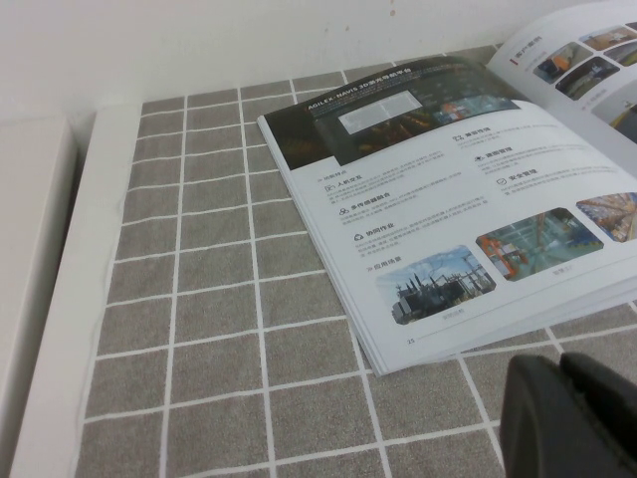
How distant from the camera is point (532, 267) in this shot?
33.7 centimetres

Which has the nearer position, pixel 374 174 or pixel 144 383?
pixel 144 383

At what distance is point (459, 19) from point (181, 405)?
0.44 m

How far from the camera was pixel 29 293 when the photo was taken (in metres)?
0.39

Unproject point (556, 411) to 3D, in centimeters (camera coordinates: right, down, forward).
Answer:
(3.5, 2.4, 8.7)

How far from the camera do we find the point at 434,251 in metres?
0.36

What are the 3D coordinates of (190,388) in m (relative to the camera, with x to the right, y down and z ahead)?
(-0.064, 0.074, 0.314)

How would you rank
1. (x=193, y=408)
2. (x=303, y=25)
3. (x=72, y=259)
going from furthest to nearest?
(x=303, y=25), (x=72, y=259), (x=193, y=408)

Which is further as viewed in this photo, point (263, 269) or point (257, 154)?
point (257, 154)

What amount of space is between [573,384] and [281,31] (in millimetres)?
502

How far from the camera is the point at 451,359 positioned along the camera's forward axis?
1.009 ft

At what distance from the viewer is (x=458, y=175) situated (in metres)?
0.41

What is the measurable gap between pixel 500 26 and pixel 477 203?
0.27 metres

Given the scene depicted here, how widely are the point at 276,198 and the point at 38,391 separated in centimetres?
19.8

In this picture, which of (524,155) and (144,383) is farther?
(524,155)

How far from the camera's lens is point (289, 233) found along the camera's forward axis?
0.40 m

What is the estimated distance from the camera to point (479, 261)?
1.145 ft

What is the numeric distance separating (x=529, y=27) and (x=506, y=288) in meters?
0.31

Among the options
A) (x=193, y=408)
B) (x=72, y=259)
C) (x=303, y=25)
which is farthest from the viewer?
(x=303, y=25)

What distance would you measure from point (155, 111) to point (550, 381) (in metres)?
0.52

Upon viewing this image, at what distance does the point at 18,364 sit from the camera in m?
0.35

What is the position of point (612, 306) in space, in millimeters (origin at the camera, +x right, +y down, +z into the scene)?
(158, 32, 321)

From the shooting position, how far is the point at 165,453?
287 mm
